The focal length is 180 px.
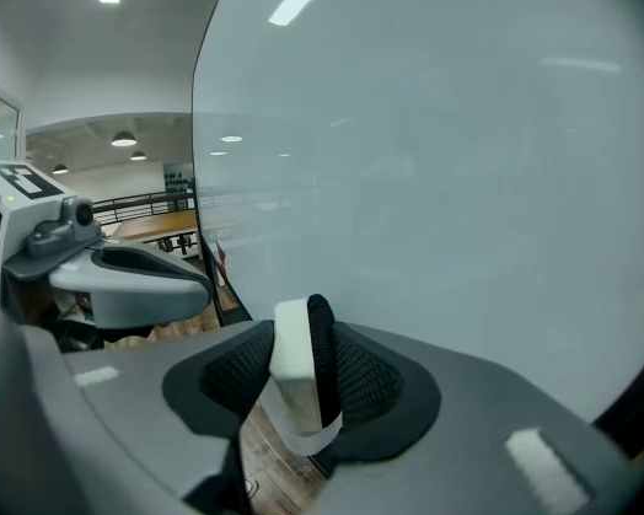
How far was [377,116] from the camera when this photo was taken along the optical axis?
8.1 centimetres

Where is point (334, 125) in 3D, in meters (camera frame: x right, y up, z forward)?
(0.010, 0.085, 0.103)

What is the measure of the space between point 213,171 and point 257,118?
0.295m

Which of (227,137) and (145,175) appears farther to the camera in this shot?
(145,175)

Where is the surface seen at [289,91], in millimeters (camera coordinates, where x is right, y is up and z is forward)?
(-25, 141, 120)

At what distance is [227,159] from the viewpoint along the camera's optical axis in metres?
0.278

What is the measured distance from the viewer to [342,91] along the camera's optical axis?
0.089 m

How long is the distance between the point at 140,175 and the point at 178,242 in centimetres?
306.6

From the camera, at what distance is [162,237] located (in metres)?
1.225

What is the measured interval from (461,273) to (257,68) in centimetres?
27.2

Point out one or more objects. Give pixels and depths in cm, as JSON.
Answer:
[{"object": "whiteboard", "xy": [461, 166], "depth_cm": 6.4}]

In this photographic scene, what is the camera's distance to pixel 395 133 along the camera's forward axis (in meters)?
0.079

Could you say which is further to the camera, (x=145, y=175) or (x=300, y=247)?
(x=145, y=175)

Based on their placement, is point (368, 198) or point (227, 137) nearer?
point (368, 198)

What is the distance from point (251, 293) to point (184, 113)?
286.5 cm

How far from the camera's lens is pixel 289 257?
190mm

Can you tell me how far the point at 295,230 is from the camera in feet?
0.554

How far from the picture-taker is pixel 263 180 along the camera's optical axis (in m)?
0.191
